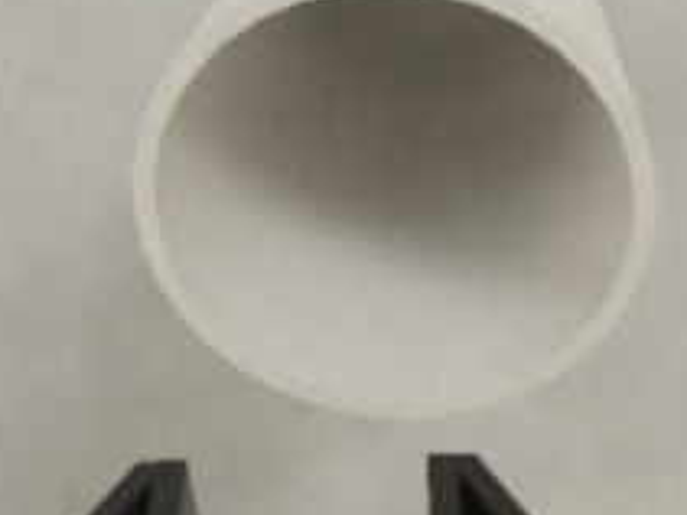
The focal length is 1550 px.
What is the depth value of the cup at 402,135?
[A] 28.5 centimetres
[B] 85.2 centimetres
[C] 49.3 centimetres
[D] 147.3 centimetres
[A] 28.5 centimetres

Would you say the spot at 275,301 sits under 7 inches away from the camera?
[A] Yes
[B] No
[B] No

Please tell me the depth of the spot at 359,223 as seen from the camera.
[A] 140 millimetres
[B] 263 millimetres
[B] 263 millimetres

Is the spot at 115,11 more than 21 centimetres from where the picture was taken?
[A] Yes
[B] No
[A] Yes

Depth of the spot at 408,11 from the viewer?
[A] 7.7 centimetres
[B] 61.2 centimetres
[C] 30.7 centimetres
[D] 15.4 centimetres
[C] 30.7 centimetres

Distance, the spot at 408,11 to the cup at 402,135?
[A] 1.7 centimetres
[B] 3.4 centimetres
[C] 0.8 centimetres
[B] 3.4 centimetres

